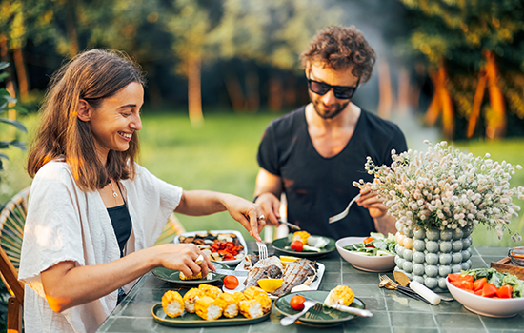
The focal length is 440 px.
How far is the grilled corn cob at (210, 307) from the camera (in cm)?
142.9
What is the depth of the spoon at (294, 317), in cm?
137.1
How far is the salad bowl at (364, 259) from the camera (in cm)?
185.3
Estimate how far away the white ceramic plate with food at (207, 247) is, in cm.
220.5
